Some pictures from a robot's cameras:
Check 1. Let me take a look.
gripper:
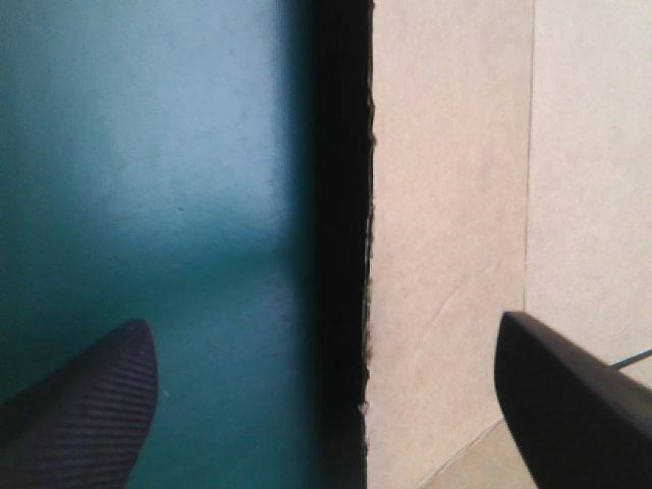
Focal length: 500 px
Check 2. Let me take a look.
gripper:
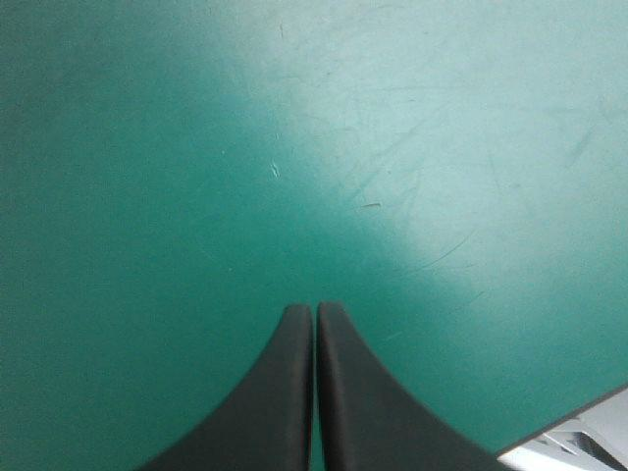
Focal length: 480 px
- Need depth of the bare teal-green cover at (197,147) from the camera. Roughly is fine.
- ~240 millimetres.
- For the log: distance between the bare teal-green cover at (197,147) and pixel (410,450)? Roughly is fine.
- ~201 millimetres.
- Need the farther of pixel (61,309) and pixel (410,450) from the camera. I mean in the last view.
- Pixel (61,309).
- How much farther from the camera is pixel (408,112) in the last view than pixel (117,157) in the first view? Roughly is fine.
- 96 millimetres.
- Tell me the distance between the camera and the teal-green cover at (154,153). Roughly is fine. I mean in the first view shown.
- ~136 millimetres.
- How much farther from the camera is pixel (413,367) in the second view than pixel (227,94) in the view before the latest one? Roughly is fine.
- 78 millimetres.
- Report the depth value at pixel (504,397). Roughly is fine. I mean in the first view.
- ~114 millimetres.
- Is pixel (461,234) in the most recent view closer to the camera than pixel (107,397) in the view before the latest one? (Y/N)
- N.
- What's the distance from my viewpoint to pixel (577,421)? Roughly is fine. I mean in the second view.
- ~220 millimetres.
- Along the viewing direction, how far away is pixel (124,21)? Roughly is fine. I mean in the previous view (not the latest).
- ~129 millimetres.
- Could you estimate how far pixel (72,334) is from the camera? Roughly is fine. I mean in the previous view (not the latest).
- ~131 millimetres.
